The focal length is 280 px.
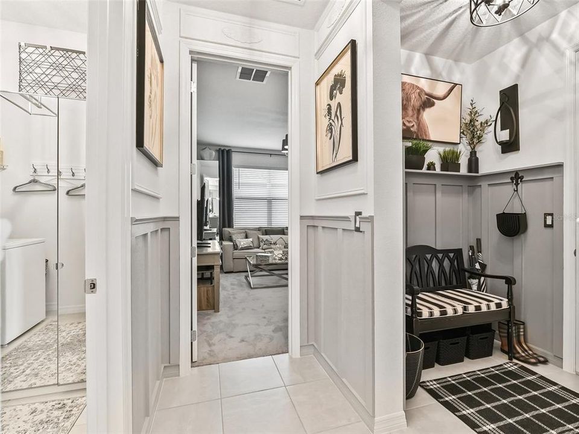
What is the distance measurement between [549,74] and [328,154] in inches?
73.4

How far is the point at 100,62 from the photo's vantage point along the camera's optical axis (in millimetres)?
1065

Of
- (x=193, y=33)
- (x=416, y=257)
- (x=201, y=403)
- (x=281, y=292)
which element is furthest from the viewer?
(x=281, y=292)

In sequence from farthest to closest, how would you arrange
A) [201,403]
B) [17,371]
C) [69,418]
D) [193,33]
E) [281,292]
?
[281,292] > [193,33] > [201,403] > [69,418] > [17,371]

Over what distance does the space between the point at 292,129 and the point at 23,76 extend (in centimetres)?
164

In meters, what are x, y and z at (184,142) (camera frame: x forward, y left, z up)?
(2.09, 0.77, 0.55)

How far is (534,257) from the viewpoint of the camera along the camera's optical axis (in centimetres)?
233

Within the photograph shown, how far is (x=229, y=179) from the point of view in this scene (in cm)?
670

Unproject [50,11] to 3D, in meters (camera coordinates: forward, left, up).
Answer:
(0.98, 0.82, 0.71)

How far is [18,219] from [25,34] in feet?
1.97

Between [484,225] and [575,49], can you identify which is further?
[484,225]

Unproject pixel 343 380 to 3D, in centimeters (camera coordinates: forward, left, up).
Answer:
(181, -35, -105)

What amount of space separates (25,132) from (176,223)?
1.07 m

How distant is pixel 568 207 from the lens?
6.73 feet

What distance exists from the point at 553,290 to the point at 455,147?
1.44 m

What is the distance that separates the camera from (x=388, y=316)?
5.00ft

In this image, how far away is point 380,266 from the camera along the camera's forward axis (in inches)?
59.6

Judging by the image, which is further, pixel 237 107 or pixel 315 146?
pixel 237 107

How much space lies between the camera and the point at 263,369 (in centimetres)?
213

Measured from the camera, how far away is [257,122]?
504 centimetres

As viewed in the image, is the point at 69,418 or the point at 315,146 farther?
the point at 315,146

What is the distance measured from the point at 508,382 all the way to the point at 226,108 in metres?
4.53

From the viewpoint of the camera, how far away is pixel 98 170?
107 cm
